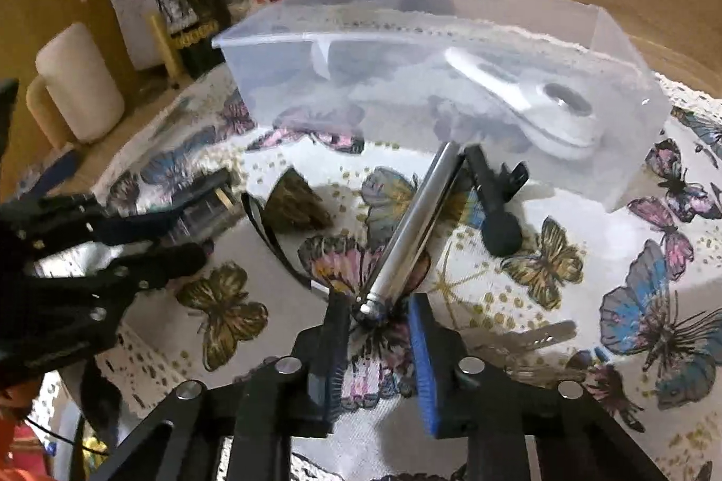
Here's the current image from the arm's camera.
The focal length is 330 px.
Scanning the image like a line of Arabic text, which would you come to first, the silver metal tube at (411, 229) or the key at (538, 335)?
The key.
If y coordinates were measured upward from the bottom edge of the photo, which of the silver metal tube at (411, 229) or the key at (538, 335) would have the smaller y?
The key.
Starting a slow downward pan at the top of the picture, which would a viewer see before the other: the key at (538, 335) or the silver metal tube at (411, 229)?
The silver metal tube.
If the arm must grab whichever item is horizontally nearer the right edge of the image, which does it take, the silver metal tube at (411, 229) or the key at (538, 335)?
The key.
